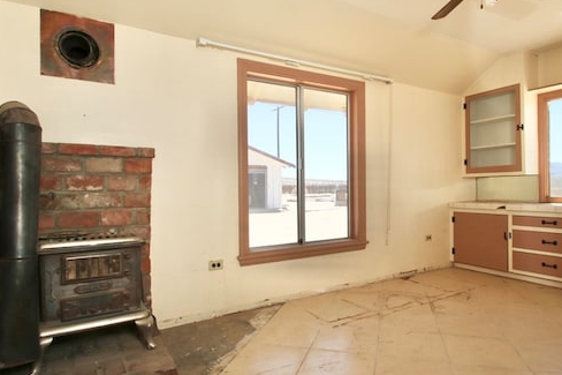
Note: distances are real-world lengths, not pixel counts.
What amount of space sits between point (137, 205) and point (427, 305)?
2457mm

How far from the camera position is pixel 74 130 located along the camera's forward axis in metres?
2.15

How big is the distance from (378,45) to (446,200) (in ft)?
7.01

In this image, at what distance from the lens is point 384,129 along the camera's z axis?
3.46 metres

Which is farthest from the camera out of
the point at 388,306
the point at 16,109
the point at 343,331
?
the point at 388,306

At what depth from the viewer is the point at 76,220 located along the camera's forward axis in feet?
6.69

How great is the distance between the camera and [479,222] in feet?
11.9

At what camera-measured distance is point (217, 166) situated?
2.58m

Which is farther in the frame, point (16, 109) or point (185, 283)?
point (185, 283)

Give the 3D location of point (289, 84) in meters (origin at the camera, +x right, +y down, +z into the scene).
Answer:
(0.09, -0.98, 3.05)

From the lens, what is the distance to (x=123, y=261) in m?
1.87

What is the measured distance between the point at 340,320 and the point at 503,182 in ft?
9.53

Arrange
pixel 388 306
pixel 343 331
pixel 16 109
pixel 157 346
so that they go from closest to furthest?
pixel 16 109 → pixel 157 346 → pixel 343 331 → pixel 388 306

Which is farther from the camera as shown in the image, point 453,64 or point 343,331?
point 453,64

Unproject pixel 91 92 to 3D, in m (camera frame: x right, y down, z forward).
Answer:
(-1.24, -0.62, 2.20)

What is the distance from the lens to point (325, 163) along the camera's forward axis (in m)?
3.26

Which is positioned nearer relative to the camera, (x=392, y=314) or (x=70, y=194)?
(x=70, y=194)

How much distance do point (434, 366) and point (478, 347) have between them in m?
0.41

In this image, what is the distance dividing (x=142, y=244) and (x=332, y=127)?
85.9 inches

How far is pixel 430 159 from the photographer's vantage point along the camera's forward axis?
12.4ft

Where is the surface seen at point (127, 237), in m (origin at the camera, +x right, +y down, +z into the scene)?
(-0.90, 0.29, 1.92)

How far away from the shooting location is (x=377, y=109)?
3.42 m

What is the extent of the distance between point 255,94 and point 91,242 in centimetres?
182
